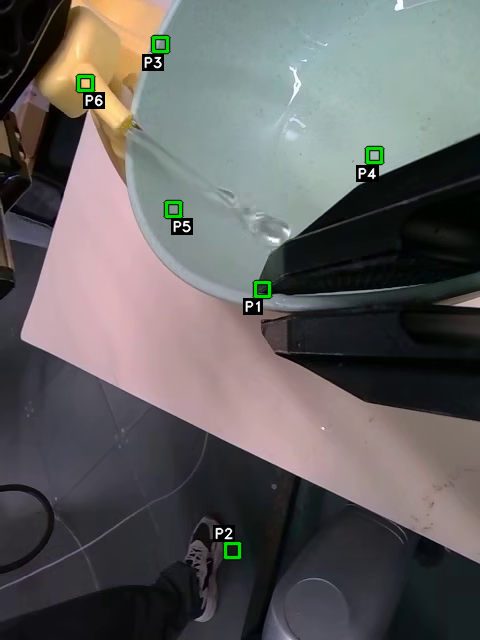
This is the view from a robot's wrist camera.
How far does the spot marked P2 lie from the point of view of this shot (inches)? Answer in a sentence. The spot marked P2 sits 40.0 inches from the camera.
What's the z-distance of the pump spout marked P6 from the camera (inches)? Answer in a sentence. Relative to the camera, the pump spout marked P6 sits at a depth of 5.2 inches.
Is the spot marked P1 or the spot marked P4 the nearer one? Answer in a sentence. Measured from the camera, the closer of the spot marked P1 and the spot marked P4 is the spot marked P1.
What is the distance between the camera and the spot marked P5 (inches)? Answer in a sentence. From the lens, the spot marked P5 is about 4.9 inches away.
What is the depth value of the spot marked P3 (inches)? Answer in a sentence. The z-distance from the camera to the spot marked P3 is 5.2 inches.
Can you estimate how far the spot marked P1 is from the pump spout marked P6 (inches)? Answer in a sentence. The estimated distance from the spot marked P1 to the pump spout marked P6 is 4.1 inches.
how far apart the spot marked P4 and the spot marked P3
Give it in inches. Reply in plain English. Straight-line distance, the spot marked P4 to the spot marked P3: 3.3 inches.
